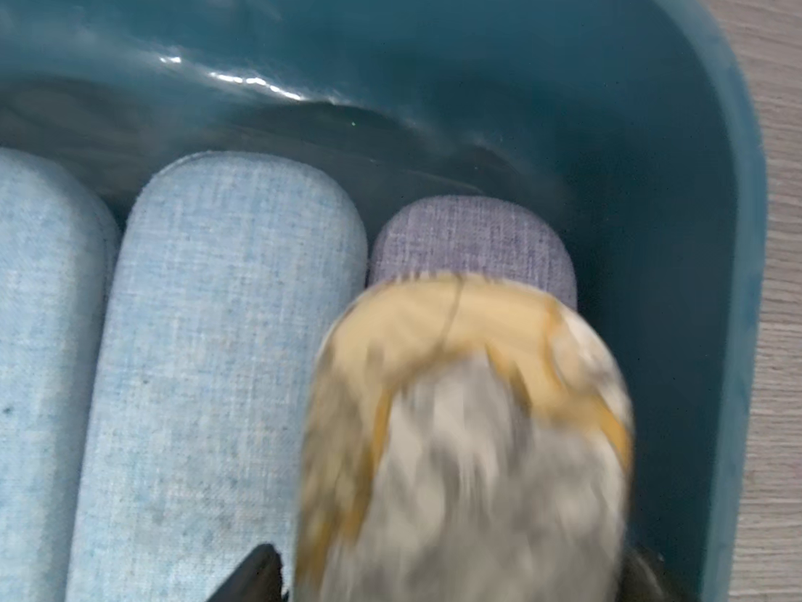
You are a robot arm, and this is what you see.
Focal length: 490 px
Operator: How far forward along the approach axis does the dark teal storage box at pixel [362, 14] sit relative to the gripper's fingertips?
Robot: The dark teal storage box at pixel [362, 14] lies ahead of the gripper tips, along the gripper axis, by 0.066 meters.
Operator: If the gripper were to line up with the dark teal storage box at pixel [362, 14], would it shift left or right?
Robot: With the gripper as reference, the dark teal storage box at pixel [362, 14] sits to the left.
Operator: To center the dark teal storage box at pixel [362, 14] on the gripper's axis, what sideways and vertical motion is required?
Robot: The alignment correction needed for the dark teal storage box at pixel [362, 14] in gripper coordinates is 0.024 meters to the left and 0.090 meters up.
